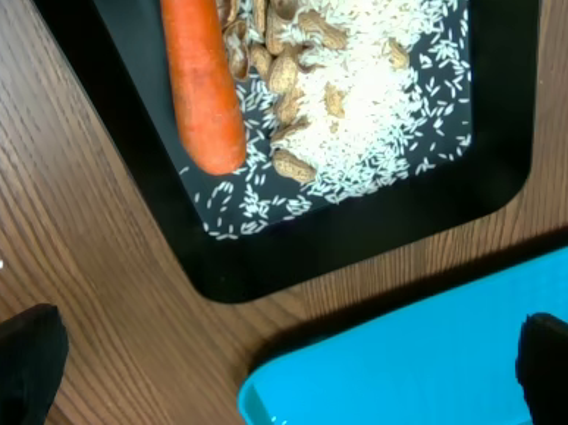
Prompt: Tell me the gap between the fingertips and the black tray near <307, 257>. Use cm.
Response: 17.2

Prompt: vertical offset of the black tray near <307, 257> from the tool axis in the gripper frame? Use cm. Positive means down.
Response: 9.2

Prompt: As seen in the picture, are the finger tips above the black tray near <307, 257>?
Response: no

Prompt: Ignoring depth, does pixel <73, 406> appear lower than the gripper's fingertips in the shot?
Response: yes

